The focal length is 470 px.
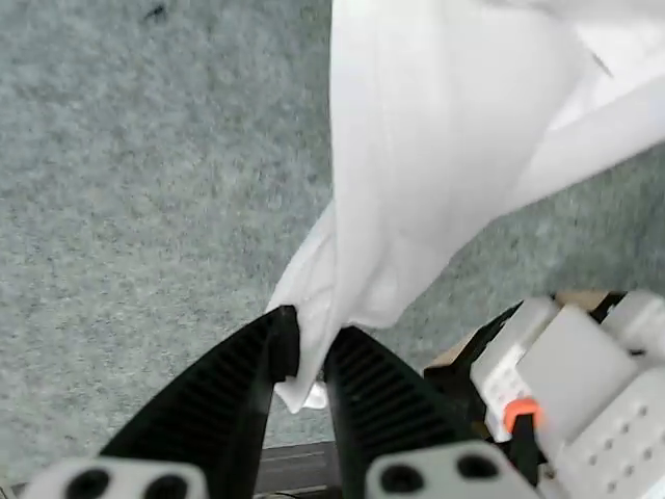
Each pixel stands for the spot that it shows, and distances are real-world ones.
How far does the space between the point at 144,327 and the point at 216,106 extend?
10.4 centimetres

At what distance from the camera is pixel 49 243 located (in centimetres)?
18.9

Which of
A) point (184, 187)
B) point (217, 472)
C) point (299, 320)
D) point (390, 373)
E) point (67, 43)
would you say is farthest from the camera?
point (184, 187)

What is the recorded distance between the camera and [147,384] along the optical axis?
22.6cm

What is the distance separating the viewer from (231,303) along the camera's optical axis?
21.0 centimetres

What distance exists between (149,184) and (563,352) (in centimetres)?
17.9

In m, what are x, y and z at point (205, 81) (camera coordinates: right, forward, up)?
(-0.041, 0.167, 0.057)

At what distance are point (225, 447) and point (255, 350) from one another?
31mm

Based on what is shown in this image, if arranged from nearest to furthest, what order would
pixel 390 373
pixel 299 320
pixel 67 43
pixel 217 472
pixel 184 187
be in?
pixel 217 472 < pixel 390 373 < pixel 299 320 < pixel 67 43 < pixel 184 187

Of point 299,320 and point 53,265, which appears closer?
point 299,320

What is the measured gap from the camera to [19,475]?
247 millimetres

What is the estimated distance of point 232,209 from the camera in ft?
0.622

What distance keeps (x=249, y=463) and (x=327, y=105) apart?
0.126 metres

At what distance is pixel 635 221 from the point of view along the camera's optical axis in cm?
20.9

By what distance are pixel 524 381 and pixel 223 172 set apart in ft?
0.504

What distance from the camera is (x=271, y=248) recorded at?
0.655ft

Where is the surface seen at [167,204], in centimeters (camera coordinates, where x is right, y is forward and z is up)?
(-6.0, 18.6, 1.6)

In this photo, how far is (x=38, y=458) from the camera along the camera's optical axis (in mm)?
243

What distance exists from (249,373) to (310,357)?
0.025 meters

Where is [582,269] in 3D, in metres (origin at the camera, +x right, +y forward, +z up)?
(0.119, 0.216, -0.012)

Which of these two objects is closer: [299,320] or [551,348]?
[299,320]

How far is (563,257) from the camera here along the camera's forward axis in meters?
0.213

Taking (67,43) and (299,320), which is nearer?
(299,320)
